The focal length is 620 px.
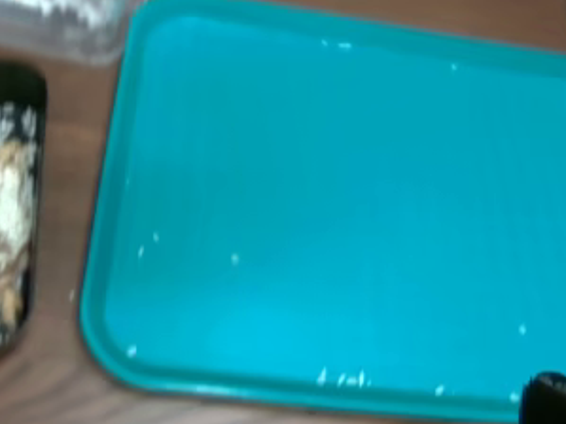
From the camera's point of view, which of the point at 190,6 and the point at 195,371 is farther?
the point at 190,6

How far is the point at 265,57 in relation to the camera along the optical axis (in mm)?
474

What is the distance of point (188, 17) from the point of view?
467mm

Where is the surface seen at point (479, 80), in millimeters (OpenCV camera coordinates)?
(162, -110, 520)

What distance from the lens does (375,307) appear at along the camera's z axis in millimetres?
408

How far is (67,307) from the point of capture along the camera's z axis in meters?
0.359

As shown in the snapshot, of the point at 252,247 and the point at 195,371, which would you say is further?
the point at 252,247

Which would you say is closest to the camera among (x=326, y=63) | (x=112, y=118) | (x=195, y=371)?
(x=195, y=371)

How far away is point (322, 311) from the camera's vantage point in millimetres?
397

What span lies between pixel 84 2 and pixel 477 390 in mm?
365

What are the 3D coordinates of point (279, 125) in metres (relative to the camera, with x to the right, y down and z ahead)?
(-0.004, -0.063, 0.450)

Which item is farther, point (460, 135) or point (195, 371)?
point (460, 135)

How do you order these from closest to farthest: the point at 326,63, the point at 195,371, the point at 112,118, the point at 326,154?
1. the point at 195,371
2. the point at 112,118
3. the point at 326,154
4. the point at 326,63

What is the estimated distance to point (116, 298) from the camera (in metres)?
0.366

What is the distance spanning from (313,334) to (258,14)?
0.251m

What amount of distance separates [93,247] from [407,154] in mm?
241

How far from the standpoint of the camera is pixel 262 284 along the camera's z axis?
0.394 meters

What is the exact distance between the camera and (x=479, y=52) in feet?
1.710

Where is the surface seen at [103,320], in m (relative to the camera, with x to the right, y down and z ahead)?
(-0.106, 0.064, 0.356)

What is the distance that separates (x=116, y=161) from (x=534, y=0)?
0.426m

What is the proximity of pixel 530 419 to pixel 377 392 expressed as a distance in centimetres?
29.2

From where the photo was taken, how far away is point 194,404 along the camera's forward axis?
0.356 m

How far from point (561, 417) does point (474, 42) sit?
475 mm
